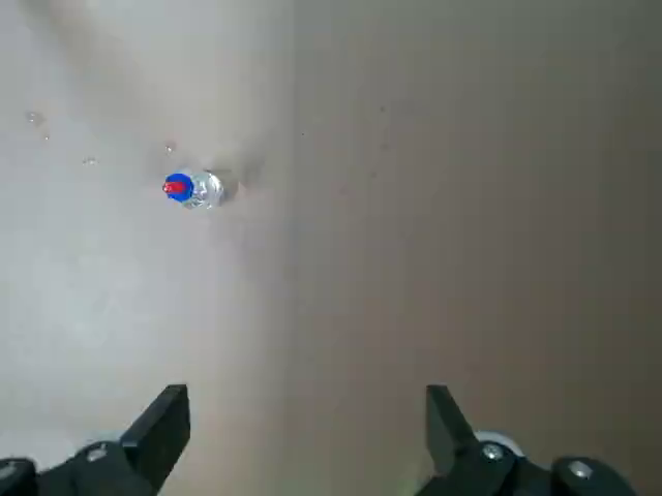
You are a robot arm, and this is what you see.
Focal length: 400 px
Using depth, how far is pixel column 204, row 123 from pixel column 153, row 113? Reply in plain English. Straight-line distance, pixel column 204, row 123 to pixel column 153, row 113: 79 millimeters.
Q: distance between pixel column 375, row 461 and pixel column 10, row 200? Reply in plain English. From pixel column 375, row 461 to pixel column 10, row 200 it is 709 millimeters.
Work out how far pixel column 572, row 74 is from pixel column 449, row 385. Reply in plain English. The 3D distance between pixel column 572, row 74 and pixel column 449, row 385 comes to 500 millimeters.
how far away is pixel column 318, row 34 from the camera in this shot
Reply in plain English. The distance between the lens and pixel column 318, row 34 is 579 millimeters.
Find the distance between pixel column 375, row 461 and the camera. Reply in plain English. The distance from the camera to pixel column 375, row 461 is 644 millimeters.
